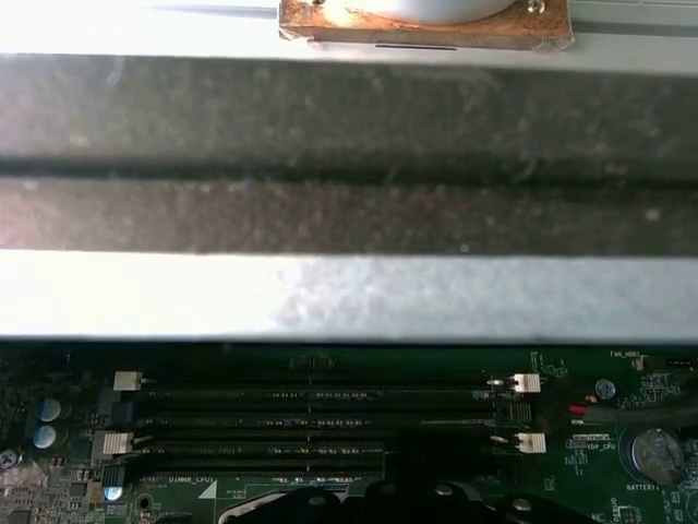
The picture puts the surface at (428, 471) at a depth of 16.1 cm.
Going straight from the surface at (537, 32) to the case wall at (349, 209) covers 25.5 cm.
Of the surface at (214, 335) and the surface at (26, 24), the one with the larger depth is the surface at (26, 24).
Measured point to point, the surface at (26, 24) and the surface at (214, 335) are 28.7 cm apart.
The distance separating the surface at (472, 411) and the surface at (159, 378) is roughly 12.1 cm.
The camera is separated from the case wall at (349, 209) by 2.8 cm.
In this image, the depth of the surface at (646, 499) is roughly 16.4 cm.
The surface at (159, 378) has a depth from the camera of 16.5 cm.
